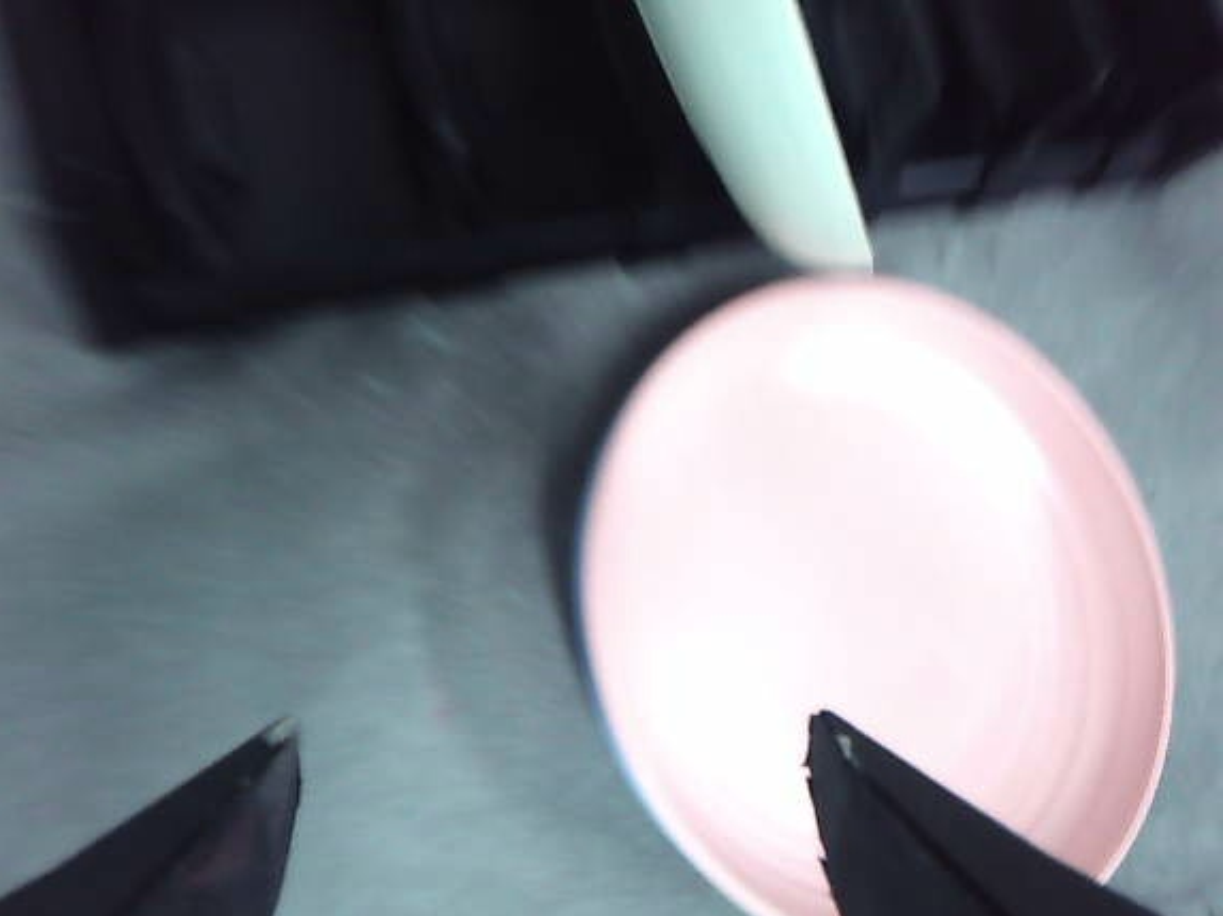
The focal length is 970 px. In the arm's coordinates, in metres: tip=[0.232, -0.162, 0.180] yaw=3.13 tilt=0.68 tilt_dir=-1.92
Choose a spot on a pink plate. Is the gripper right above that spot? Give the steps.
Pink plate: pixel (865, 513)
Spot straight below the gripper: (414, 769)
Error right in the picture: about 0.146 m
Error up in the picture: about 0.083 m
Picture right, in the arm's axes = (cos(yaw), sin(yaw)) = (cos(3.13), sin(3.13)) = (-1.000, 0.012)
Picture up, in the arm's axes = (-sin(yaw), cos(yaw)) = (-0.012, -1.000)
Move = error right * picture right + error up * picture up = 0.146 * (-1.000, 0.012) + 0.083 * (-0.012, -1.000) = (-0.147, -0.081) m
New position = tip + move = (0.232, -0.162) + (-0.147, -0.081) = (0.085, -0.243) m
Length of the move = sqrt((-0.147)^2 + (-0.081)^2) = 0.168 m
Lined up (within 0.02 m)? 0.168 >= 0.02, so no
